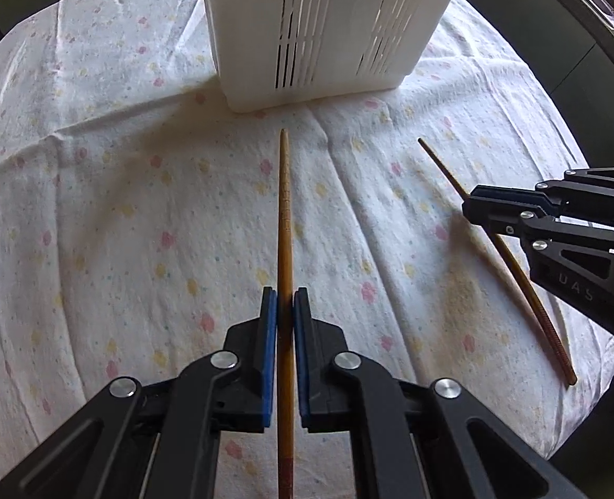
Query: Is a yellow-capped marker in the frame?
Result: nope
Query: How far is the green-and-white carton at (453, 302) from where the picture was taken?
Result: I can't spot any green-and-white carton.
Query: Quick sanity check: the point at (405, 140) more than 300 millimeters out from the camera?
Result: nope
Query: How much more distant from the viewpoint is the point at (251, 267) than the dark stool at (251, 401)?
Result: I'd need a view that shows the dark stool, and this one doesn't.
